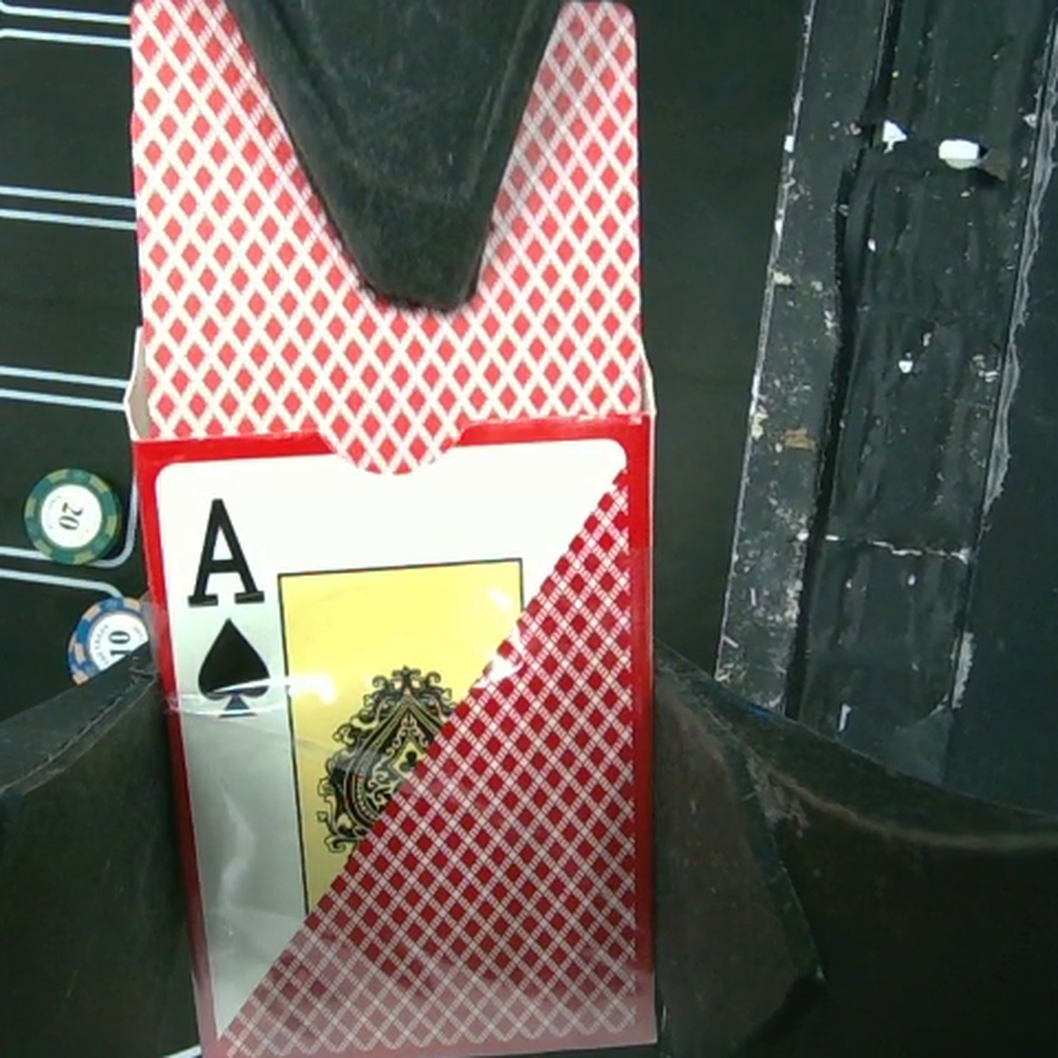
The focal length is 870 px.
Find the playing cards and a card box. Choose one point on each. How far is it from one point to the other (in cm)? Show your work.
Playing cards: at (245, 287), depth ≈ 10.6 cm
Card box: at (400, 750), depth ≈ 11.4 cm
Difference in the image plane ≈ 6.2 cm
Depth difference = 11.4 − 10.6 = 0.8 cm
Total distance = √(difference in the image plane² + depth difference²) = √(6.2² + 0.8²) = 6.3 cm
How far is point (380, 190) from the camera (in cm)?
9.7
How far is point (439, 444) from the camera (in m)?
0.110
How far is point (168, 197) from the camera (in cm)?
10.4
